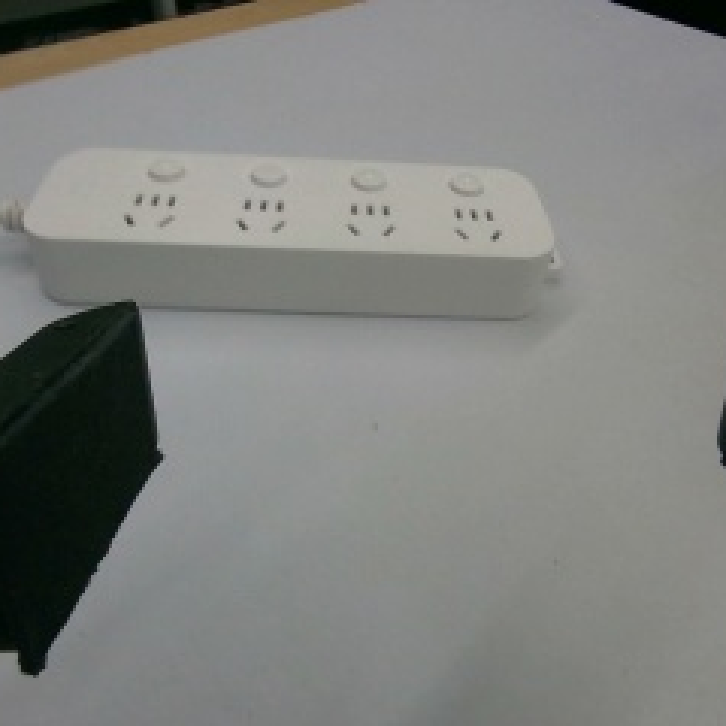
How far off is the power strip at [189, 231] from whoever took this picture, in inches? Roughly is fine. 10 inches
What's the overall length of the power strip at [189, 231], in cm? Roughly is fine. 20 centimeters
